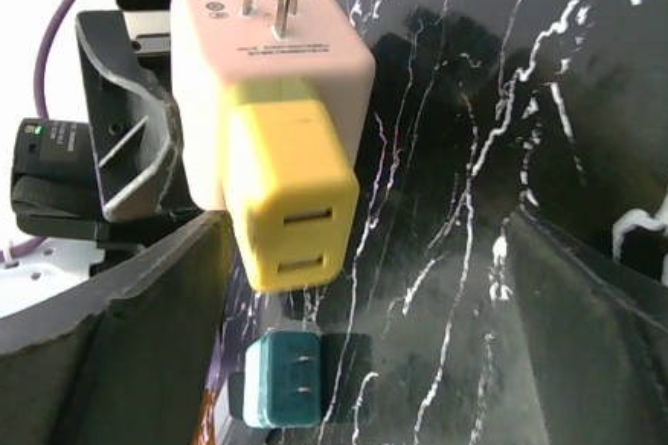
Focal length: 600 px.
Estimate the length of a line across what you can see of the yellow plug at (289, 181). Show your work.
True span: about 5.6 cm
Edge pixels: (269, 79), (310, 284)
Span in pixels = sqrt((310 - 269)^2 + (284 - 79)^2) = 209 px
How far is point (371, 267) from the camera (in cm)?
25.1
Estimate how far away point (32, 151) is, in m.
0.326
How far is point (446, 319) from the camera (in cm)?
19.5
